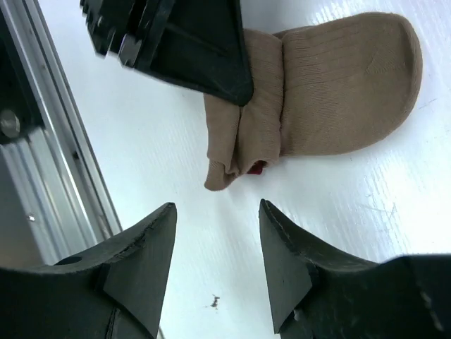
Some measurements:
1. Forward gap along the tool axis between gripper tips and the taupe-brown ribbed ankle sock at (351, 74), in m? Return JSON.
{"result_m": 0.069}
